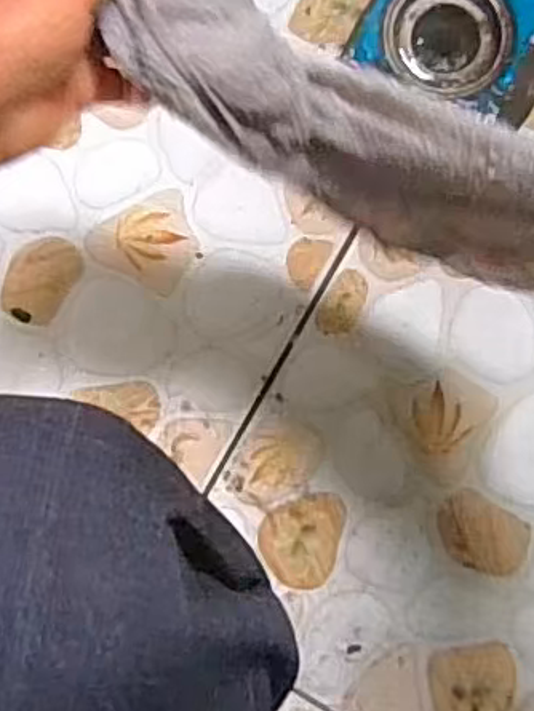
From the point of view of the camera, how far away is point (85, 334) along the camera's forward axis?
0.590 meters

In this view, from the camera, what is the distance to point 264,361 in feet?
1.902

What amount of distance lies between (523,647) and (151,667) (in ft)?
1.390

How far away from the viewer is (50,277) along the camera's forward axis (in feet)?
1.932

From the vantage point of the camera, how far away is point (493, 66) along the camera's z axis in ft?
1.855

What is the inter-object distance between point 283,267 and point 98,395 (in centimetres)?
14.5

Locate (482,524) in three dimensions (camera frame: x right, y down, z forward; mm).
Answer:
(136, 104, 573)

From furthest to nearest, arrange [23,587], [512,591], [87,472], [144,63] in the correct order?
[512,591] > [144,63] > [87,472] > [23,587]

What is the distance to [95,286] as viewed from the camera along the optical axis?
58.8cm

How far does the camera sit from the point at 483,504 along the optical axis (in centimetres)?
57.3

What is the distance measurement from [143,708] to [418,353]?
38.7 centimetres

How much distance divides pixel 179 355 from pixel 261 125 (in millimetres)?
240

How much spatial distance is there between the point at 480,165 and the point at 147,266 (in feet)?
0.963

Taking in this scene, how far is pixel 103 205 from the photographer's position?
0.584m

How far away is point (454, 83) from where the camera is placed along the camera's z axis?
57.3 cm

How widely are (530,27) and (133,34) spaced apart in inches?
12.47

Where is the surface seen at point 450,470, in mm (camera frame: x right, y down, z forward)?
(116, 71, 574)

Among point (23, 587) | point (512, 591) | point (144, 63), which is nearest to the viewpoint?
point (23, 587)

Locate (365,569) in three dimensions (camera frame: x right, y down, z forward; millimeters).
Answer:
(63, 133, 584)

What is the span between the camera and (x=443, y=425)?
0.573 meters

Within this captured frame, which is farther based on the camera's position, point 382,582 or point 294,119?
point 382,582

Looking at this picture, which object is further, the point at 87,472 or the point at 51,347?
the point at 51,347

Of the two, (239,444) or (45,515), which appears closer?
(45,515)
